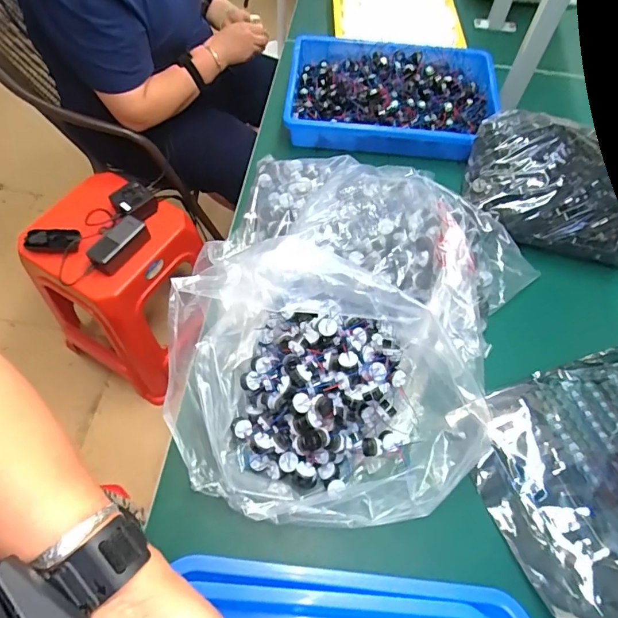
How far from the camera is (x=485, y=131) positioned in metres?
0.736

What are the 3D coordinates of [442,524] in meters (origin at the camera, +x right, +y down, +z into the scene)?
(0.154, 0.249, 0.528)

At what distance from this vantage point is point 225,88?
1.302 meters

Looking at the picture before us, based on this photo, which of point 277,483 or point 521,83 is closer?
point 277,483

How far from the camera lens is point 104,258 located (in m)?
0.943

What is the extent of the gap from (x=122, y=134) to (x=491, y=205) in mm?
830

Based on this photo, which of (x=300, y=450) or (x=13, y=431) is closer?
(x=13, y=431)

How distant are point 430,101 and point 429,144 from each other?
0.082m

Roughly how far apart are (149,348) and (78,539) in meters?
0.881

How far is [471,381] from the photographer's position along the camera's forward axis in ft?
1.771

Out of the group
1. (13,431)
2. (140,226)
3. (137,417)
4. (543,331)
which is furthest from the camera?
(137,417)

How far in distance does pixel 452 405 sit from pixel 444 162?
0.456 m

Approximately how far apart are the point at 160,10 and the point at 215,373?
935mm

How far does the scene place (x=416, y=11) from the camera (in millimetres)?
1117

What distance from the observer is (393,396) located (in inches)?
21.79

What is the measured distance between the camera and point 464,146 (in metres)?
0.765

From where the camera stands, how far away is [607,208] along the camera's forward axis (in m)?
0.643

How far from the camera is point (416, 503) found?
18.47 inches

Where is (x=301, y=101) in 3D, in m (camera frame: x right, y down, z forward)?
(-0.015, -0.392, 0.862)

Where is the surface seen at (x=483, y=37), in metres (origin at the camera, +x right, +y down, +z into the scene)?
(0.413, -0.642, 1.079)

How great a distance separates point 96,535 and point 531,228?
0.655m

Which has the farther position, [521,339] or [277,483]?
[521,339]

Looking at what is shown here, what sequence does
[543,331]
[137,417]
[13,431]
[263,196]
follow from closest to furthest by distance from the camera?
1. [13,431]
2. [263,196]
3. [543,331]
4. [137,417]
